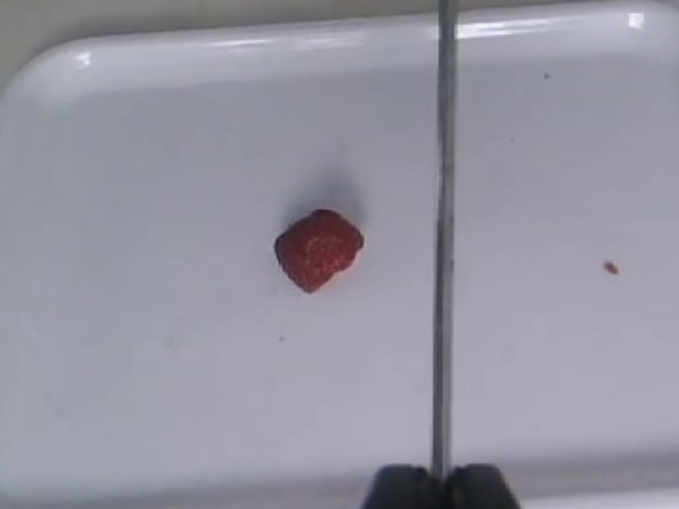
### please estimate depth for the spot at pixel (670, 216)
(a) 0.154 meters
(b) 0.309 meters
(b) 0.309 meters

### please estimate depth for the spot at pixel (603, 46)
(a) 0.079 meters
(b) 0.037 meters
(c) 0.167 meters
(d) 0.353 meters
(d) 0.353 meters

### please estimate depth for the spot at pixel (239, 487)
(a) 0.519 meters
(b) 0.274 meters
(b) 0.274 meters

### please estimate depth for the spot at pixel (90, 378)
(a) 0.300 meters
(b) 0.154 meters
(a) 0.300 meters

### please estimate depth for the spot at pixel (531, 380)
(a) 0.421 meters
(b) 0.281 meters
(b) 0.281 meters

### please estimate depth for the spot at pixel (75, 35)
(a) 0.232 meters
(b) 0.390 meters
(b) 0.390 meters

